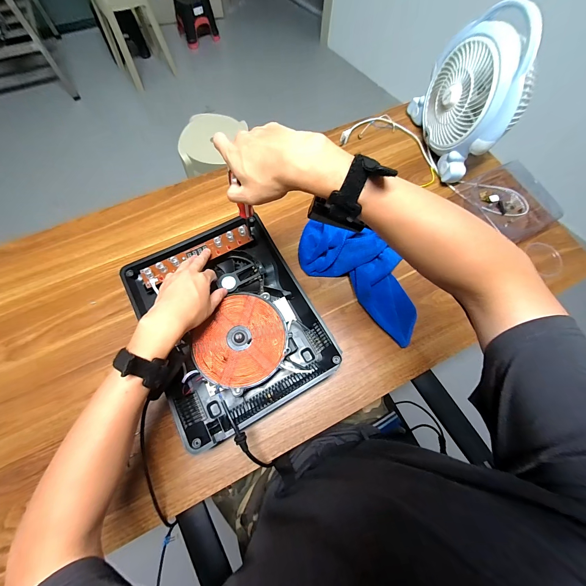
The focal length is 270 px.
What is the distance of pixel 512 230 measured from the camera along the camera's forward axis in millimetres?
625

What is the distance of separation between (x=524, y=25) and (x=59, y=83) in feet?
7.895

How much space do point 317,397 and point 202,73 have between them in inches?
105.34

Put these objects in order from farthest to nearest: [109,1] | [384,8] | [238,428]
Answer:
[384,8], [109,1], [238,428]

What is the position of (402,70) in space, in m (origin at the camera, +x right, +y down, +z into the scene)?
(0.680, -1.382, 1.709)

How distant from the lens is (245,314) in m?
0.473

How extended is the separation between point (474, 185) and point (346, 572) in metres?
0.725

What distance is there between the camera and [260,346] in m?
0.456

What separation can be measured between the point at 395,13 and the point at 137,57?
176.6 centimetres

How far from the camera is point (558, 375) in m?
0.221

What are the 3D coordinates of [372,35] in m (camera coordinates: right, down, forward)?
(0.516, -1.678, 1.793)

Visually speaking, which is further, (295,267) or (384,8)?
(384,8)

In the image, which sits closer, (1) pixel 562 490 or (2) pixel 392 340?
(1) pixel 562 490

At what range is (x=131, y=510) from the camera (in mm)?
424

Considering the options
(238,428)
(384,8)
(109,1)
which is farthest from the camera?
(384,8)

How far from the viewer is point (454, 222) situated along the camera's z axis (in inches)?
10.60

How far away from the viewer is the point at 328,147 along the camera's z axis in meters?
0.274

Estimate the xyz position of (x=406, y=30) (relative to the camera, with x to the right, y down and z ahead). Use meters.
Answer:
(0.645, -1.487, 1.557)

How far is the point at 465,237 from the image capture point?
0.268 metres

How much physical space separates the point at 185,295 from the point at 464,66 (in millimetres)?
693

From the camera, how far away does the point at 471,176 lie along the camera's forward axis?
643mm

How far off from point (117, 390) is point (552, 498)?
41.0 cm

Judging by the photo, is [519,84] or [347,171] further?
[519,84]
